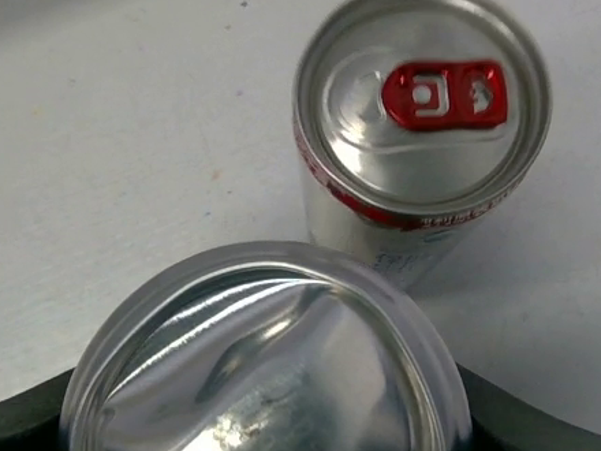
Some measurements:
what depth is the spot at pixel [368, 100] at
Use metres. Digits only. 0.108
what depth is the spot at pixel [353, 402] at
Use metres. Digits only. 0.081
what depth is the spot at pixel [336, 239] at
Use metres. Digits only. 0.138
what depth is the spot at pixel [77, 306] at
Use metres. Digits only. 0.235
